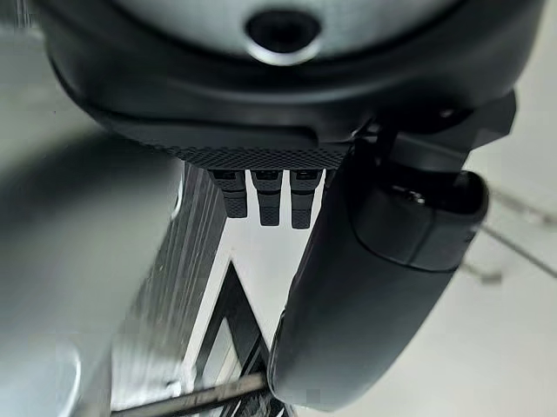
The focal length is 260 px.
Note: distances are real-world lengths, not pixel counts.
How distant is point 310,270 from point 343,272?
11mm

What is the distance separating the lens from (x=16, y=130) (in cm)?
14.1

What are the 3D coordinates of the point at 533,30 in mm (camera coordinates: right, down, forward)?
(46, -36, 49)

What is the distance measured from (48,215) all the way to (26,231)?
1.1cm

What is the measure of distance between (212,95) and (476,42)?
1.89 inches

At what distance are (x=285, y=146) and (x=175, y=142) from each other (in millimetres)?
29

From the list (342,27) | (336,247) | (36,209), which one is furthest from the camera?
(36,209)

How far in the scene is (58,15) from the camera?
0.04 metres

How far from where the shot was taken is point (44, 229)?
12.8 cm

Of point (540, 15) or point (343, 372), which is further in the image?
point (343, 372)

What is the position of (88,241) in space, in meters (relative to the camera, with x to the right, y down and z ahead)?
(-0.113, 0.013, 0.147)

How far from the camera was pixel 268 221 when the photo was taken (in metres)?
0.17

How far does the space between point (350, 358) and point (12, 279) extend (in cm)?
15.0

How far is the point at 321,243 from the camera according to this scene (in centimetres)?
7.1

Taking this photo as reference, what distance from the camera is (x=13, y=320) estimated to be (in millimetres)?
124

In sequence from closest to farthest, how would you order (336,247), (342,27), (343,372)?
1. (342,27)
2. (336,247)
3. (343,372)

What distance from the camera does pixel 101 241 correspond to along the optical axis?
0.509 feet

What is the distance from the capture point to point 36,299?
0.13 metres

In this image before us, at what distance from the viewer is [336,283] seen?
7.1 cm

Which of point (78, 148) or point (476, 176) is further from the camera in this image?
point (78, 148)

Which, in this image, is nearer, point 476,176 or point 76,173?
point 476,176

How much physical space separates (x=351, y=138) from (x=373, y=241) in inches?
1.01

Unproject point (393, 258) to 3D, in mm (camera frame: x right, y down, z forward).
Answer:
(24, 10, 63)
